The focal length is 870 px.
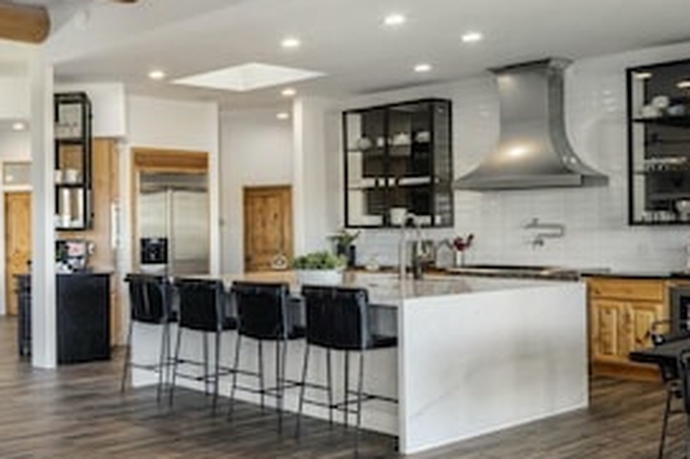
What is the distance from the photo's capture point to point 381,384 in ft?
18.3

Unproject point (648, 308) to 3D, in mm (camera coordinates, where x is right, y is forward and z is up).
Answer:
(2462, 7101, -635)

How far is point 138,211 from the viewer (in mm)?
9595

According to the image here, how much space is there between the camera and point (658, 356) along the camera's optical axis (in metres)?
3.94

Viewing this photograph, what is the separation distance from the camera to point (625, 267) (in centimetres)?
782

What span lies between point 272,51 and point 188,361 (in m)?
2.60

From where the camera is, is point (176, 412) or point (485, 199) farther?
point (485, 199)

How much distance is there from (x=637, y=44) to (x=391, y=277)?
9.30ft

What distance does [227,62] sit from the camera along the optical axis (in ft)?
24.8

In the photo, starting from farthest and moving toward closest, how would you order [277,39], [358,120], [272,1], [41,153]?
1. [358,120]
2. [41,153]
3. [277,39]
4. [272,1]

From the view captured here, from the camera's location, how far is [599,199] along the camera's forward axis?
7994 mm

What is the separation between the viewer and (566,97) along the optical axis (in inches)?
320

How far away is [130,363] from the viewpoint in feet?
22.9

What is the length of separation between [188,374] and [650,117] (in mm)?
4425

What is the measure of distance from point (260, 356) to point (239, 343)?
441mm

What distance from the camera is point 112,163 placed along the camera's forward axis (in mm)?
9383

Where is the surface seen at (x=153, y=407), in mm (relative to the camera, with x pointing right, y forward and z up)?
(-1392, 6325, -1285)

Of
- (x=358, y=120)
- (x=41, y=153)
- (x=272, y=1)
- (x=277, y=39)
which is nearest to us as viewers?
(x=272, y=1)

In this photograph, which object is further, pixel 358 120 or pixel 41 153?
pixel 358 120

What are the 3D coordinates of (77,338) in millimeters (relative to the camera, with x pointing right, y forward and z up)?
(-2580, 8367, -1046)

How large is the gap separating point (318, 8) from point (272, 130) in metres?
6.49

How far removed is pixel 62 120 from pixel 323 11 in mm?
3921

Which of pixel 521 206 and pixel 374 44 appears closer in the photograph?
pixel 374 44
